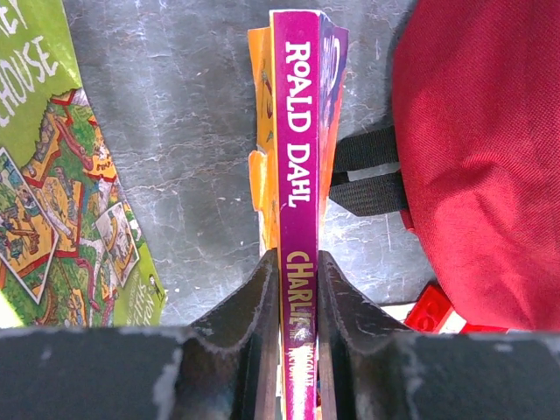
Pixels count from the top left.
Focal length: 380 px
<question>Estimate the camera's range to the spot at pixel (x=303, y=268). Give it in cm.</question>
<answer>The distance between the lens and the spot at pixel (x=303, y=268) is 11.9 cm.</answer>
<question>I'd like to know the distance between the spot at pixel (x=296, y=74) and the spot at pixel (x=225, y=45). Give it in cm.</question>
<answer>The distance of the spot at pixel (x=296, y=74) from the spot at pixel (x=225, y=45) is about 14.0 cm.</answer>
<question>Would the spot at pixel (x=290, y=211) be more than 20 cm from the camera in this shot?</question>
<answer>No.</answer>
<question>How far away does the spot at pixel (x=388, y=194) sit from the point where this was shot, in cm?</question>
<answer>The camera is separated from the spot at pixel (x=388, y=194) by 24.2 cm.</answer>
<question>Is the distance from the camera to the spot at pixel (x=296, y=74) greater than the distance to the spot at pixel (x=128, y=190)?</question>
<answer>No.</answer>
<question>Is distance camera to the spot at pixel (x=225, y=45) smaller than 40 cm?</question>
<answer>Yes.</answer>
<question>Roughly how far is the spot at pixel (x=128, y=190) from the spot at pixel (x=303, y=268) in the actual scene, in cm?</question>
<answer>In the real scene, the spot at pixel (x=128, y=190) and the spot at pixel (x=303, y=268) are separated by 15.2 cm, point to point.</answer>
